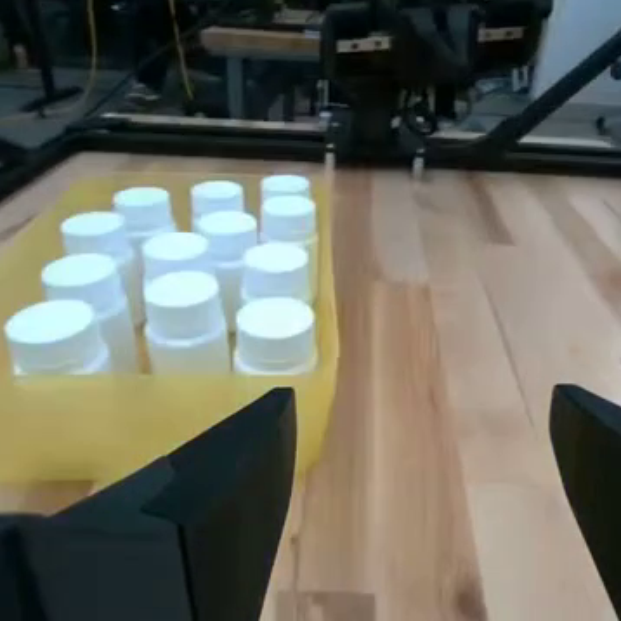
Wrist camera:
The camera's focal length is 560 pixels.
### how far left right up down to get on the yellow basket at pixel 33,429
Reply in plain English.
It needs 154 mm to the left and 68 mm down.

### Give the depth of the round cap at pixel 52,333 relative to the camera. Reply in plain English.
Maybe 234 mm.

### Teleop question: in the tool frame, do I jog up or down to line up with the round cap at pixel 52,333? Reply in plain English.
For pointing at the round cap at pixel 52,333, the required vertical shift in the gripper's own frame is down.

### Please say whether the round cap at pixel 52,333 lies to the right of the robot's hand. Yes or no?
no

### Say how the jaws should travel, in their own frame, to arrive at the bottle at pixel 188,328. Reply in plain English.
In the end effector's own frame, reaching the bottle at pixel 188,328 takes a move of 100 mm to the left, 41 mm down and 149 mm forward.

